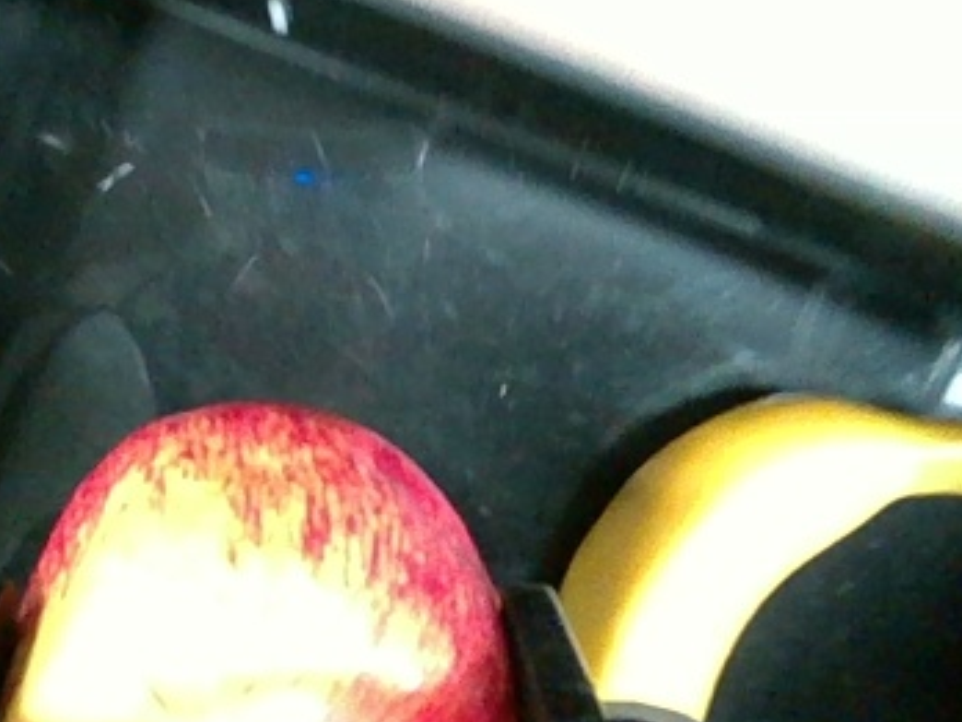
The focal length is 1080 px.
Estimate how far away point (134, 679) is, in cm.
11.3
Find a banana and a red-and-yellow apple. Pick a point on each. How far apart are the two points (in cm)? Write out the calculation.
Banana: pixel (758, 499), depth: about 24.3 cm
Red-and-yellow apple: pixel (263, 665), depth: about 11.3 cm
Offset in the image plane: about 10.6 cm
Depth offset = 24.3 - 11.3 = 13.0 cm
Total distance = sqrt(offset in the image plane^2 + depth offset^2) = sqrt(10.6^2 + 13.0^2) = 16.8 cm
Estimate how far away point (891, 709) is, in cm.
28.4
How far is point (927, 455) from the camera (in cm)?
24.9
